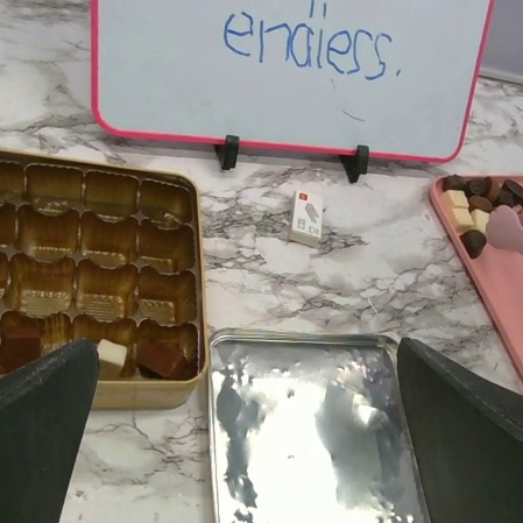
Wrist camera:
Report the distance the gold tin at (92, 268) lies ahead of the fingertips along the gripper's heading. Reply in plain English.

16.5 cm along the approach axis.

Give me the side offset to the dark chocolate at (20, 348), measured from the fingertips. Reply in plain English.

My estimate is 15.4 cm to the left.

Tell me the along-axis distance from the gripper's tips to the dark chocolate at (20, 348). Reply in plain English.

9.8 cm in the pointing direction.

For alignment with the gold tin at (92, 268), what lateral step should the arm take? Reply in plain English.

I'd say 12.1 cm to the left.

